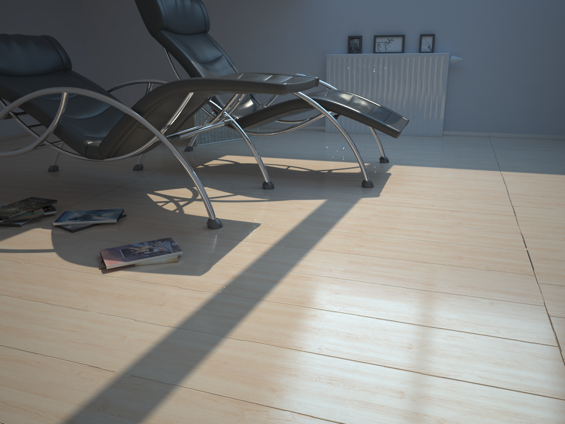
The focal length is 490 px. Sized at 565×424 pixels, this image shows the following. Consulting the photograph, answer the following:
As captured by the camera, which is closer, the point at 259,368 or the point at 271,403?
the point at 271,403

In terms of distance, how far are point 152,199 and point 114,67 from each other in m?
3.74

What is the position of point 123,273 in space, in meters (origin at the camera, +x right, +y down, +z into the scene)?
(-0.63, 0.24, 1.94)

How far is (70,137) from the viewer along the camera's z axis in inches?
103

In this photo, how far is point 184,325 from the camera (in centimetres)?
156

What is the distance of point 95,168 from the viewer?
3739 millimetres

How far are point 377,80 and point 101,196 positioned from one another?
308cm

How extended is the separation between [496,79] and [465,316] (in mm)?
3766

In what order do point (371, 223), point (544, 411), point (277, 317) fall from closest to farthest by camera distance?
point (544, 411), point (277, 317), point (371, 223)

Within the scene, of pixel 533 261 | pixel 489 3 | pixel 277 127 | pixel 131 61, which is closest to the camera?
pixel 533 261

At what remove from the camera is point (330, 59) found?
16.4 feet

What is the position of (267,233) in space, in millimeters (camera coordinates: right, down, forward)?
(-70, 102, 2349)

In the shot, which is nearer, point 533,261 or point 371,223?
point 533,261

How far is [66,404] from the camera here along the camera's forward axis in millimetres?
1216

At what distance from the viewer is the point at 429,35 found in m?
4.71

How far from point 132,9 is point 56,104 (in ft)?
11.1

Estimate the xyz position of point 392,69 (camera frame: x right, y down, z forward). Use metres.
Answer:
(1.08, -1.41, 4.84)

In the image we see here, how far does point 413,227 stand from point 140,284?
1.31 metres

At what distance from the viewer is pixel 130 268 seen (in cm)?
199

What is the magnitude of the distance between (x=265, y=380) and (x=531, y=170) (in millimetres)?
2959

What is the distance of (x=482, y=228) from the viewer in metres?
2.38

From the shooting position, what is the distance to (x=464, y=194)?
2.94m

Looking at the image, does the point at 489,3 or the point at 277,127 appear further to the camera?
the point at 277,127
